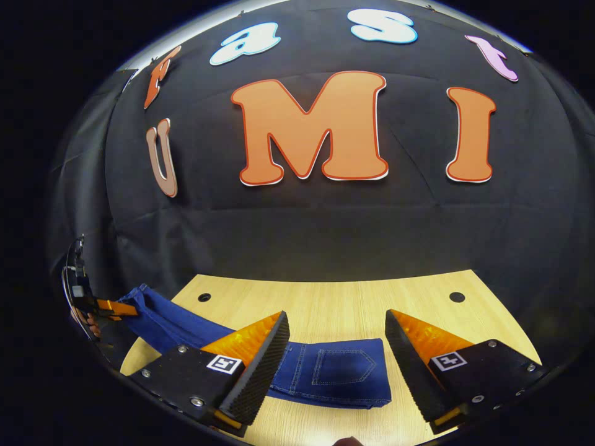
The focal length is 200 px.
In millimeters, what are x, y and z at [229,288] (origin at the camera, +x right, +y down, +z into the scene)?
(-243, 250, 626)

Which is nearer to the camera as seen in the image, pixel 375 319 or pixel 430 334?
pixel 430 334

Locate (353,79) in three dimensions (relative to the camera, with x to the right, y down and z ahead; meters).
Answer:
(0.100, -0.354, 0.313)

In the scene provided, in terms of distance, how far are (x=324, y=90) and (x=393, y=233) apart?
433 mm

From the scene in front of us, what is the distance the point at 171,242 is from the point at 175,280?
0.219 metres

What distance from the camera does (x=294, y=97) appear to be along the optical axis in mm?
366

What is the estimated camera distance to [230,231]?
59.1 cm

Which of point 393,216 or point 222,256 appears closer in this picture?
point 393,216

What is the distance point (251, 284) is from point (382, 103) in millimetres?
698

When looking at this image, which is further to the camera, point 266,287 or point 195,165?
point 266,287

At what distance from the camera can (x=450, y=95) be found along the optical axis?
26.1 centimetres

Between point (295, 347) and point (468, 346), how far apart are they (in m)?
0.394

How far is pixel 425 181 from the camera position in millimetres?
390

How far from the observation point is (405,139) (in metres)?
0.355

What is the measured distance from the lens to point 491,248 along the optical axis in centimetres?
41.4

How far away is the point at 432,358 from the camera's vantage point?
0.183 ft

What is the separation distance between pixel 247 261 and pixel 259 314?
212mm

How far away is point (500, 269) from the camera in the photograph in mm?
421

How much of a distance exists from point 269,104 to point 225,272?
628 mm

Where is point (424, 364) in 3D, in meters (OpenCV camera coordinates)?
(0.057, 0.079, 0.058)

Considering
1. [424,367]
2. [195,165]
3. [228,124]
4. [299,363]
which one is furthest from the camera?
[195,165]

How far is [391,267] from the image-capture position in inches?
21.00

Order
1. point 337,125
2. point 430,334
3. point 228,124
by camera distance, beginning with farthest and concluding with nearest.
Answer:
point 228,124, point 337,125, point 430,334
